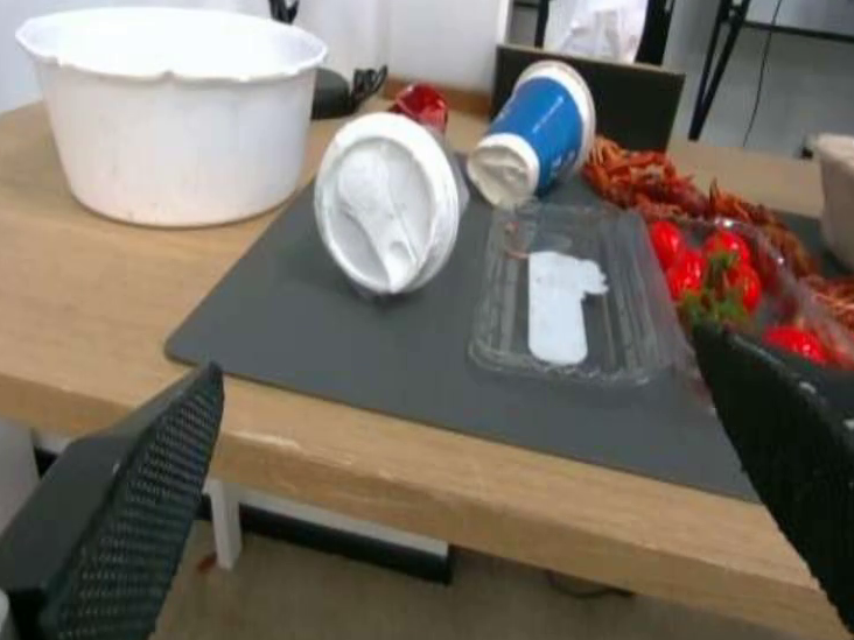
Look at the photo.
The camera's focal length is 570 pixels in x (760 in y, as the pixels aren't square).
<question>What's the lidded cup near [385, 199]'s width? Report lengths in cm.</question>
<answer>approximately 9.1 centimeters</answer>
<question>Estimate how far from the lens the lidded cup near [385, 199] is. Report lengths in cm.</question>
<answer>approximately 34.4 centimeters</answer>
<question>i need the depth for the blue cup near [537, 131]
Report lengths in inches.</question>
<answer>approximately 19.7 inches</answer>
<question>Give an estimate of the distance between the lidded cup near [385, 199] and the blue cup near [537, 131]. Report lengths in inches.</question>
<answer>approximately 8.4 inches</answer>
